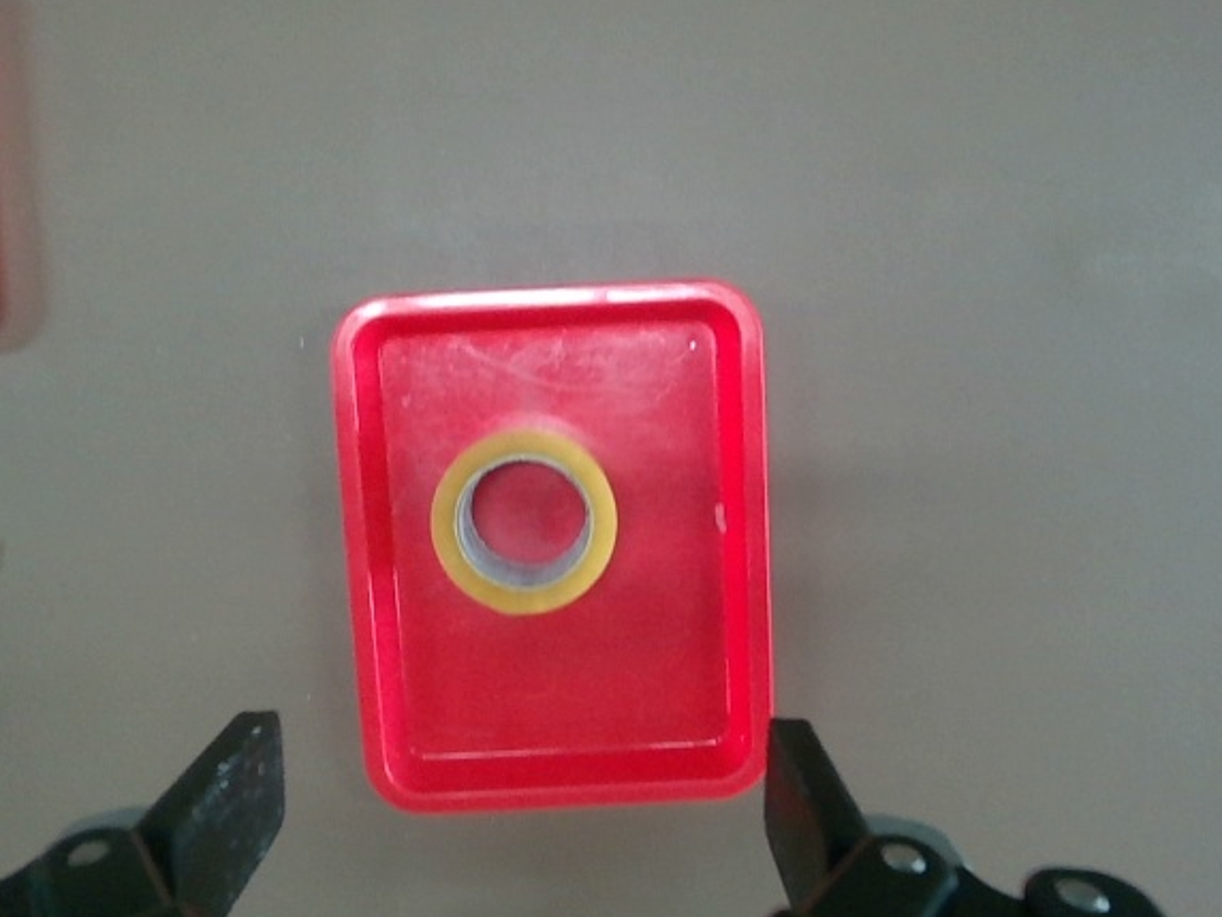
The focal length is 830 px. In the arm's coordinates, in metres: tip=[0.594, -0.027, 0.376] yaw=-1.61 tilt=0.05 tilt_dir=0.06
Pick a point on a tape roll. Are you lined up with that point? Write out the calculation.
Tape roll: at (518, 588)
Where the gripper would land: (567, 490)
Gap right in the image ~ -0.030 m
Gap up in the image ~ -0.054 m
Image right, in the arm's axes = (cos(yaw), sin(yaw)) = (cos(-1.61), sin(-1.61)) = (-0.039, -0.999)
Image up, in the arm's axes = (-sin(yaw), cos(yaw)) = (0.999, -0.039)
Move = gap right * image right + gap up * image up = -0.030 * (-0.039, -0.999) + (-0.054) * (0.999, -0.039) = (-0.053, 0.032) m
Goal = tip + move = (0.594, -0.027) + (-0.053, 0.032) = (0.541, 0.005) m
Length of the move = sqrt((-0.053)**2 + 0.032**2) = 0.062 m
Lined up (within 0.02 m)? 0.062 >= 0.02, so no
